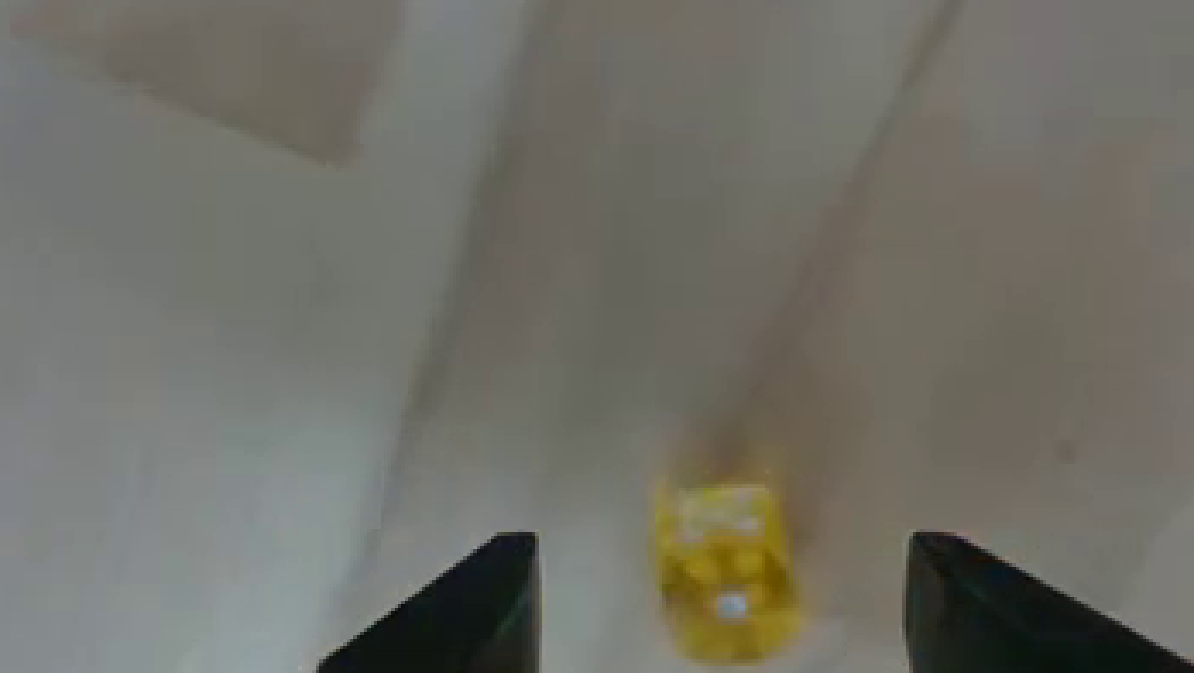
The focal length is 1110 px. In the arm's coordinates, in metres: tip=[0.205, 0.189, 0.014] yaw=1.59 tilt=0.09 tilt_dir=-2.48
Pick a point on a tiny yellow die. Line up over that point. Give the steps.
Tiny yellow die: pixel (732, 612)
Going straight down, the gripper lands at: (708, 515)
Offset right in the image ≈ 0.004 m
Offset up in the image ≈ -0.012 m
Image right, in the arm's axes = (cos(yaw), sin(yaw)) = (cos(1.59), sin(1.59)) = (-0.019, 1.000)
Image up, in the arm's axes = (-sin(yaw), cos(yaw)) = (-1.000, -0.019)
Move = offset right × image right + offset up × image up = 0.004 × (-0.019, 1.000) + (-0.012) × (-1.000, -0.019) = (0.012, 0.004) m
Goal = tip + move = (0.205, 0.189) + (0.012, 0.004) = (0.217, 0.193) m
Length of the move = √(0.012² + 0.004²) = 0.013 m
Lined up before the move (within 0.02 m)? 0.013 < 0.02, so yes
